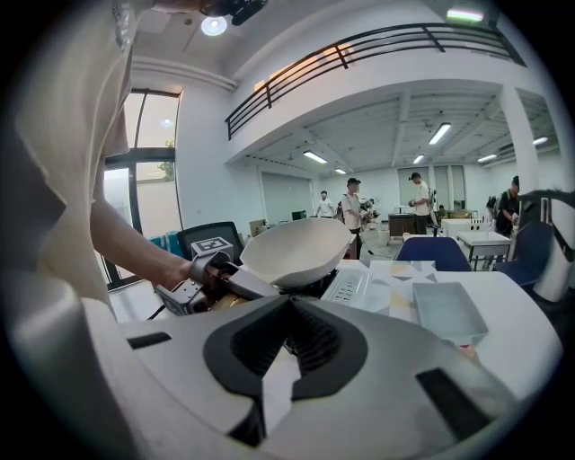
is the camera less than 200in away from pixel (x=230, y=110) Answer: Yes.
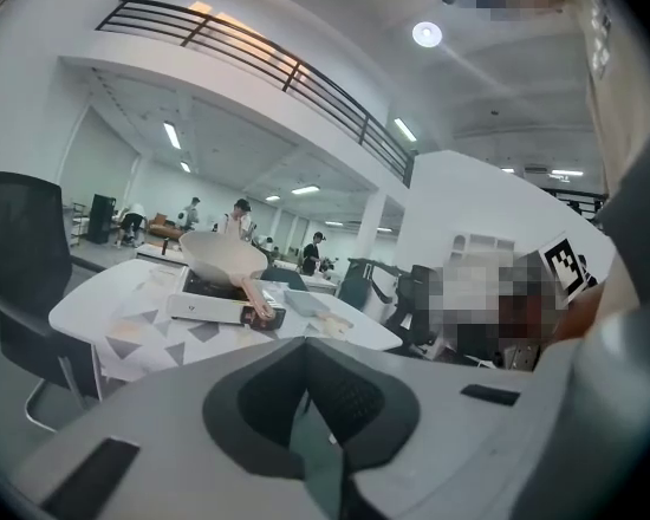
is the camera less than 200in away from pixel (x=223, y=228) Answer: Yes.
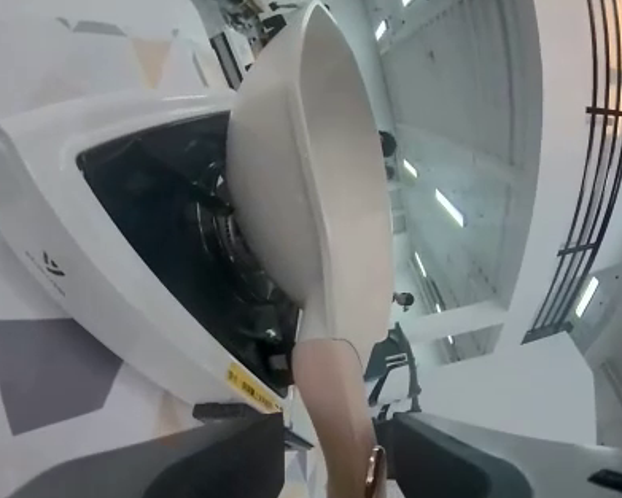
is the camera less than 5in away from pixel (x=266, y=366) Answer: No.
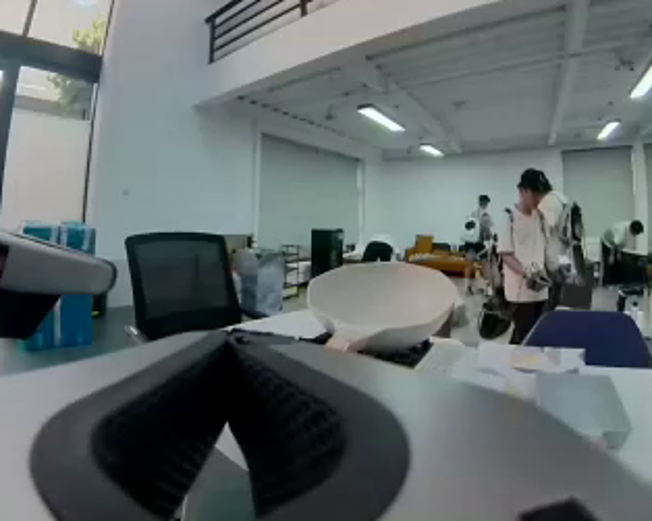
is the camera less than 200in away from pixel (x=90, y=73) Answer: Yes.
